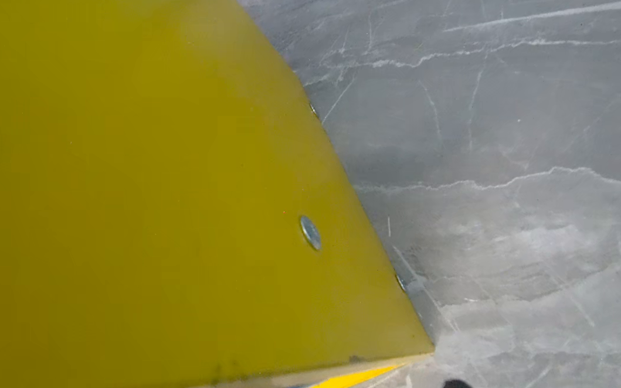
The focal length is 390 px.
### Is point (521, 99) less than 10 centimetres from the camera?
no

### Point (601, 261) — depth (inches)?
~8.5 inches

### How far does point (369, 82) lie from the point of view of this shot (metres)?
~0.288 metres

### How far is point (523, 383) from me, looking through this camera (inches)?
~8.4 inches

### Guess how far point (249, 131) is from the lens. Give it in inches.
~4.9 inches

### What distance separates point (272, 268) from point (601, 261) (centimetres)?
~19.2 centimetres

